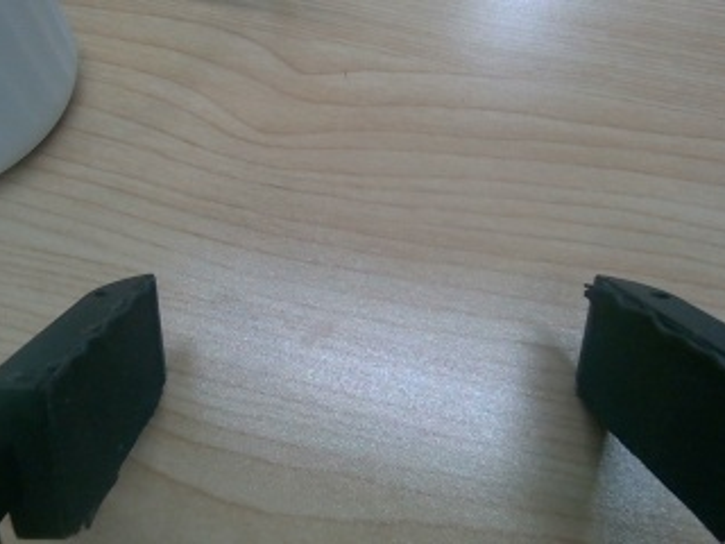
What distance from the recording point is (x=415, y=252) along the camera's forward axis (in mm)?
117

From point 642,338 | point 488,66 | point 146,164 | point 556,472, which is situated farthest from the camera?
point 488,66

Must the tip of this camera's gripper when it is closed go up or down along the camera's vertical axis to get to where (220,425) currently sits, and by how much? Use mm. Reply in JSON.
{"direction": "down", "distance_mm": 24}

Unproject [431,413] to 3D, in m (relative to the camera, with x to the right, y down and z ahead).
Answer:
(0.014, 0.028, 0.100)

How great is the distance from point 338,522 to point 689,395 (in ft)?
0.196

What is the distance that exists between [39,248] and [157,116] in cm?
4.7

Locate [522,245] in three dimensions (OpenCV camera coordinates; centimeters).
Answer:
(3.8, -0.6, 11.9)

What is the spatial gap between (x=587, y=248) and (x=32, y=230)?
0.437 ft

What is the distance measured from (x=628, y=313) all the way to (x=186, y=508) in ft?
0.271

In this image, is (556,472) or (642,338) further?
(556,472)

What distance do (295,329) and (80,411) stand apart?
0.051m

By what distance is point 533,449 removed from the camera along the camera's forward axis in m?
0.098

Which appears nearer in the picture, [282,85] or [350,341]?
[350,341]

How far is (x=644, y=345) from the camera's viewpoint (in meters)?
0.075

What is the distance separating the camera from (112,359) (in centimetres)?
6.7

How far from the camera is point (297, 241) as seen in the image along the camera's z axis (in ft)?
0.382

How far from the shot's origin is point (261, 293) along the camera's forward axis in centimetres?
10.9

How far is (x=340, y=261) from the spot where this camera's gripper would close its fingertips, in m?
0.011

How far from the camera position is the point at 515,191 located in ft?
0.417

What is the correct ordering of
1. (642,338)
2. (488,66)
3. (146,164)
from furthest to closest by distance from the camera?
(488,66), (146,164), (642,338)

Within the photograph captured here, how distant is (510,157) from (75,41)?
134 millimetres

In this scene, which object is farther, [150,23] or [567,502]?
[150,23]

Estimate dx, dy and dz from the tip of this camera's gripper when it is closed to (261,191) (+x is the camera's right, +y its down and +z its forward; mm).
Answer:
(-26, -27, 10)

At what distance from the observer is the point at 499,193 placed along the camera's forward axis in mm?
126

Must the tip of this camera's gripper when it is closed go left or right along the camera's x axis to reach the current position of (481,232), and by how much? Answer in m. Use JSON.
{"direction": "right", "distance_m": 0.028}

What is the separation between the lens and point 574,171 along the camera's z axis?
0.430 ft

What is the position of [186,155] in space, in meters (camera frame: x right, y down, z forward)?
(-0.046, -0.031, 0.126)
